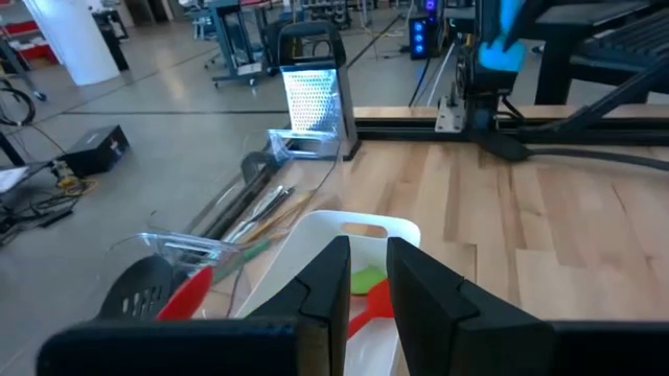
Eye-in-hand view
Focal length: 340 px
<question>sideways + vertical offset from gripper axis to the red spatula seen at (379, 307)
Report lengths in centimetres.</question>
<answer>Right 3.1 centimetres, then down 16.8 centimetres</answer>
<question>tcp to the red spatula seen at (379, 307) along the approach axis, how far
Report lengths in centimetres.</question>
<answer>Approx. 18.0 centimetres</answer>
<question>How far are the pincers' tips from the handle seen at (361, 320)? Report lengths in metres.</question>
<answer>Approx. 0.227 metres</answer>
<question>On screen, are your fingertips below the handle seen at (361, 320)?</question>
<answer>No</answer>
